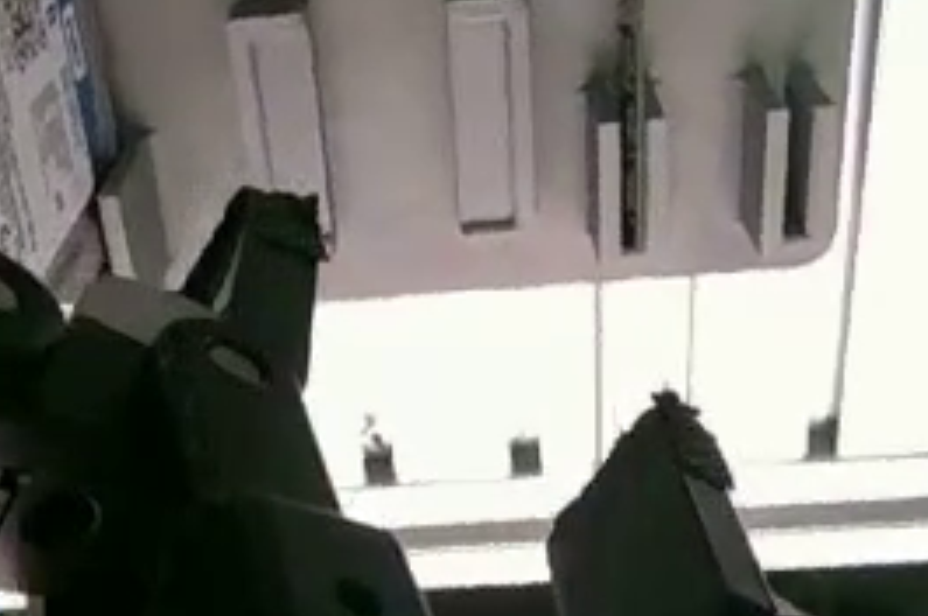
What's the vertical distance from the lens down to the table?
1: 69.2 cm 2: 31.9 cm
2
